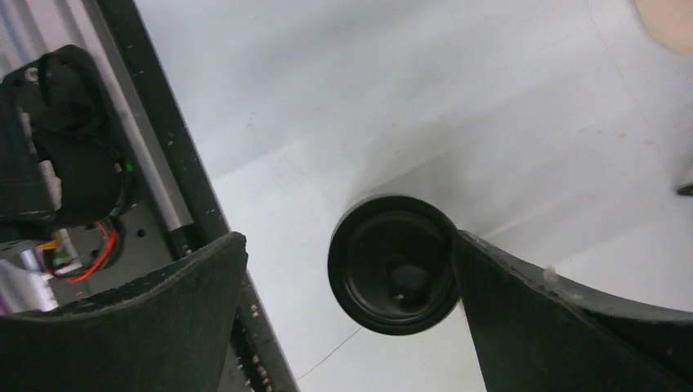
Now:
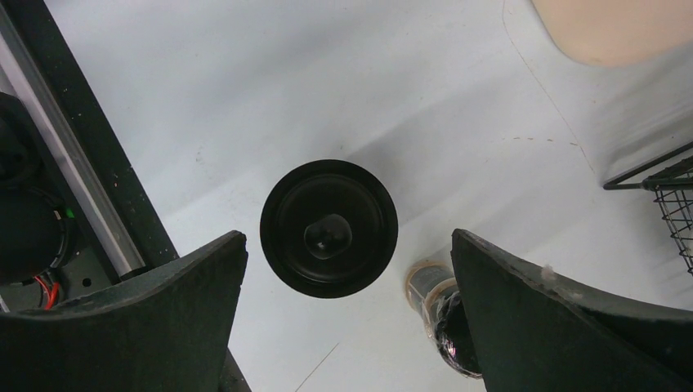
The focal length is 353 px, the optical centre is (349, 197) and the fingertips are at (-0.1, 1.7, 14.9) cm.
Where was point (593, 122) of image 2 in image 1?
[676, 120]
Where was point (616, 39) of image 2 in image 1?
out of view
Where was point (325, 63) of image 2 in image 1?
[385, 37]
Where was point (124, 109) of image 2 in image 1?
[183, 68]
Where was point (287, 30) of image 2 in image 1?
[348, 0]
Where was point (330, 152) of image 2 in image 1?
[382, 128]
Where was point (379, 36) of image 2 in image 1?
[445, 10]
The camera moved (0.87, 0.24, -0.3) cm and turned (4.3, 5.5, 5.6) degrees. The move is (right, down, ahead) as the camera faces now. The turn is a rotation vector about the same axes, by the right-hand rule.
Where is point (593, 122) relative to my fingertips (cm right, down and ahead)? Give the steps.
Match in image 1: (676, 120)
Lens distortion: small
Without the rotation = (676, 120) rotated by (-4.3, -5.5, -5.6) degrees = (607, 125)
Parallax in x = 607 - 593 = 14 px
Pixels from centre = 607 - 349 = 258 px
Depth = (focal length * move right - pixels from centre * move ahead) / parallax = (353 * 0.87 - 258 * (-0.3)) / 14 = (307.11 - (-77.4)) / 14 = 384.51 / 14 = 27.5 cm
Right of the camera ~ 19.3 cm
Down from the camera ~ -5.9 cm
Offset = (right, down, depth) - fingertips = (19.3, -5.9, 27.5) - (-0.1, 1.7, 14.9) = (19.4, -7.6, 12.6) cm
Would closing now pinch that exact spot? no
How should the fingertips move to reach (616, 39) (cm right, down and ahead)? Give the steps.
Match in image 1: out of view, so can't triangulate
Estimated depth ~ 22.6 cm
Right of the camera ~ 17.4 cm
Down from the camera ~ -10.3 cm
Offset = (right, down, depth) - fingertips = (17.4, -10.3, 22.6) - (-0.1, 1.7, 14.9) = (17.5, -12.0, 7.7) cm
Would closing now pinch that exact spot? no
